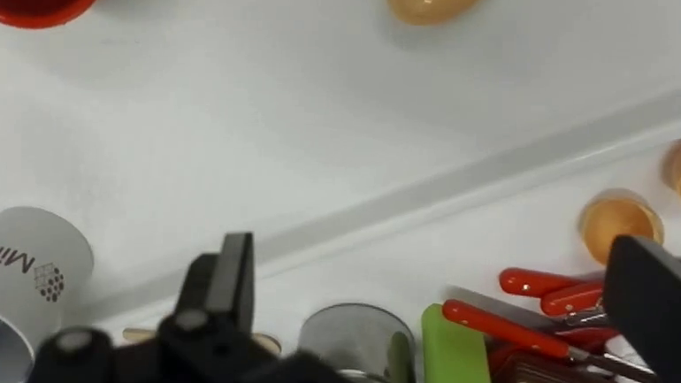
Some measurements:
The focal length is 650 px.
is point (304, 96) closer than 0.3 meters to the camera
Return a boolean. false
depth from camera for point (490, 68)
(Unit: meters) around 0.378 meters
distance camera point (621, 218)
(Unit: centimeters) around 40.5 centimeters
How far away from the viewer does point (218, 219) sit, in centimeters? around 45.5 centimeters
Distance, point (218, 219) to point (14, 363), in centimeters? around 17.6 centimeters
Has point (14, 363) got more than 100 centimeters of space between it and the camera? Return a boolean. false
